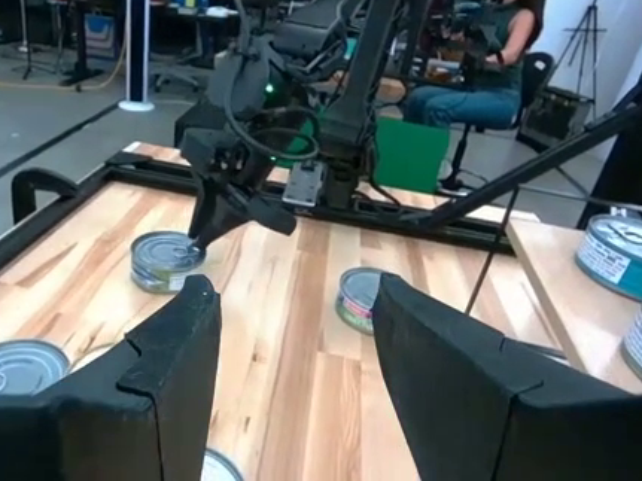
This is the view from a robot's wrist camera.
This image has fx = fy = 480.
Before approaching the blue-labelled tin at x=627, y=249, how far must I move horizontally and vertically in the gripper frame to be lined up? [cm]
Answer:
It's 26.8 cm to the right and 8.7 cm down in the gripper's frame.
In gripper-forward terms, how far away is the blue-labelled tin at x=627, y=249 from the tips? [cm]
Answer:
Roughly 22.9 cm ahead of the tips.
